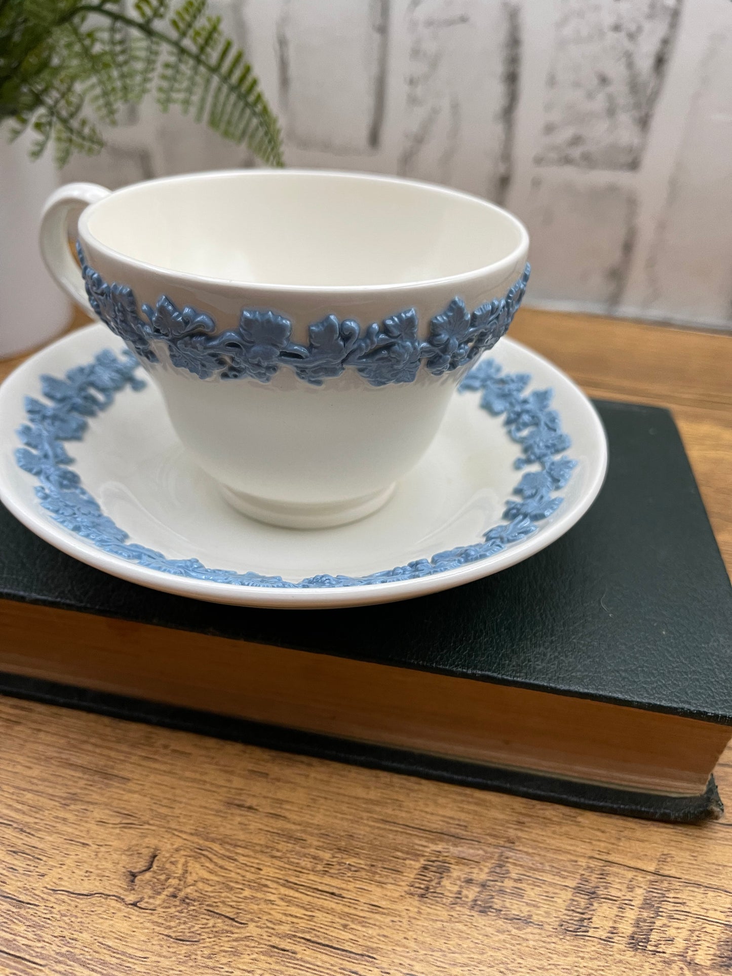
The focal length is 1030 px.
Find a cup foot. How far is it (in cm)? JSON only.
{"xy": [306, 511], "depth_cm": 25.0}
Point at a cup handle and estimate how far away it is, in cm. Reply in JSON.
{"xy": [65, 232], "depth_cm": 27.5}
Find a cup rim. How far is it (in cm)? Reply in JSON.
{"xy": [285, 288], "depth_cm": 19.9}
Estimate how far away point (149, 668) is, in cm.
22.9
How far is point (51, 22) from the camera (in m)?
0.280
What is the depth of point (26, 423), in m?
0.257
